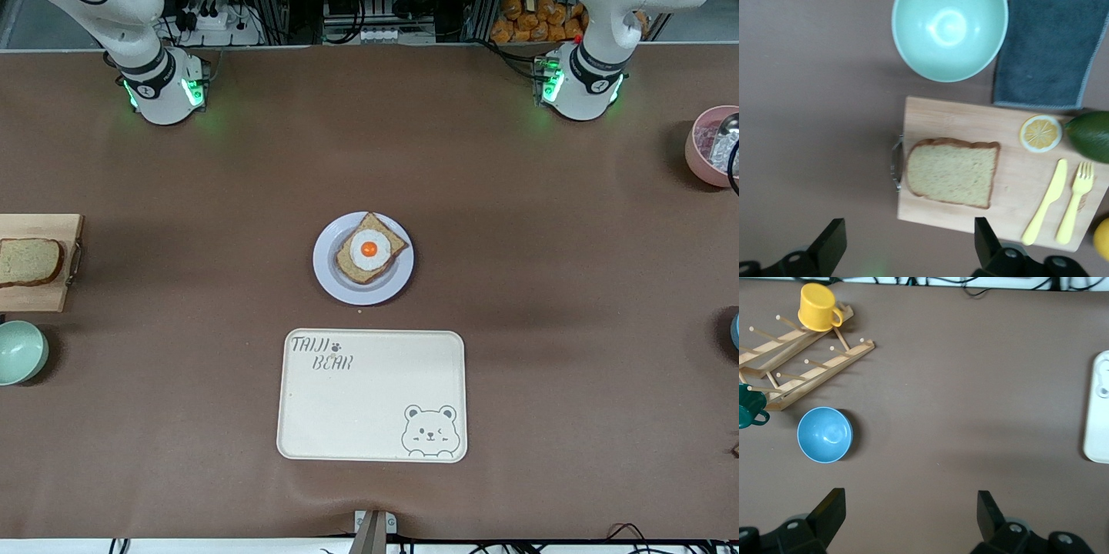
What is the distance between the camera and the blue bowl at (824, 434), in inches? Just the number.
22.2
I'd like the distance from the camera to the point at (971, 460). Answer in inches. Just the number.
22.0
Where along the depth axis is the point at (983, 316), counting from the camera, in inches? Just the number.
21.5
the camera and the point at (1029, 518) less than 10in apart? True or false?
false
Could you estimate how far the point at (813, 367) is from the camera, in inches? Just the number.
22.8
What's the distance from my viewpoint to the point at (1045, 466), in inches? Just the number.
21.5
